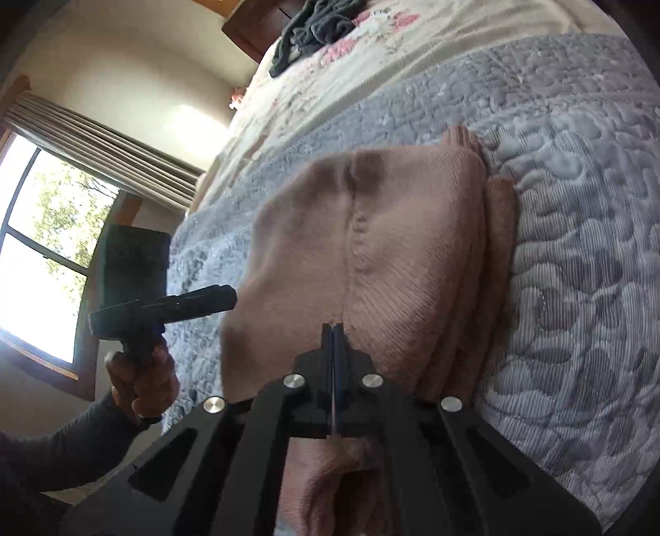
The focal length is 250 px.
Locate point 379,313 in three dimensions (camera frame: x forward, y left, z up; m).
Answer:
(0.114, -0.022, -0.020)

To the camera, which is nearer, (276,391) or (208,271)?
(276,391)

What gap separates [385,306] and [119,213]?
5.958 ft

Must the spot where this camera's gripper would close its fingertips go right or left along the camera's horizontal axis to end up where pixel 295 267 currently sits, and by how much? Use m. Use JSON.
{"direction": "left", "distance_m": 0.025}

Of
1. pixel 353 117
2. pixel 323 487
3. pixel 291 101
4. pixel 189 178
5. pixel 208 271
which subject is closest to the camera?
pixel 323 487

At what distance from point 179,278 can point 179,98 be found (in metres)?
1.68

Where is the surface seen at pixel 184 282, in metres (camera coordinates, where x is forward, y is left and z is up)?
(0.646, 0.425, -0.035)

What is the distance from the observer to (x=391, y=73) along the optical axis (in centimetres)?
29.7

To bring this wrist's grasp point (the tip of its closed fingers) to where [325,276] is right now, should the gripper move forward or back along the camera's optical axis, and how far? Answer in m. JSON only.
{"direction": "forward", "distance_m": 0.025}

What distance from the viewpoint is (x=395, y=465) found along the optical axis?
4.3cm

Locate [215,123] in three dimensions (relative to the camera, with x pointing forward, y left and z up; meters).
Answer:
(1.635, 0.925, 1.186)

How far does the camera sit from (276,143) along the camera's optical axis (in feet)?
1.71

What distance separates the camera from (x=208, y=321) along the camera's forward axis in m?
0.44

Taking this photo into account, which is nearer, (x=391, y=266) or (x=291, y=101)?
(x=391, y=266)

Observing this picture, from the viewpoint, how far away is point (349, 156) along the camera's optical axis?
6.51 inches

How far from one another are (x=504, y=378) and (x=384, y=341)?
0.07 metres

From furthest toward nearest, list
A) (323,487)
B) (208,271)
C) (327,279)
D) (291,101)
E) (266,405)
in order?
(291,101)
(208,271)
(327,279)
(323,487)
(266,405)

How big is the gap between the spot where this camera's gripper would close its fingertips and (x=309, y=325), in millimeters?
23

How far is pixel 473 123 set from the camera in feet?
0.54

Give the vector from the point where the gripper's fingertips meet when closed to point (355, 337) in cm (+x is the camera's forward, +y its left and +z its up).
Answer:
(-1.2, -1.1, 0.5)

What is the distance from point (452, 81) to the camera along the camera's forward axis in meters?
0.20

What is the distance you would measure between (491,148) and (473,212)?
90mm

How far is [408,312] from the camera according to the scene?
0.10 metres

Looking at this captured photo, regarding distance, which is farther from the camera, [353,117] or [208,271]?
[208,271]

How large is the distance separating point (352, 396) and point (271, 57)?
1512mm

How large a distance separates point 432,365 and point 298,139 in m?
0.47

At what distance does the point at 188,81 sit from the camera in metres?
1.41
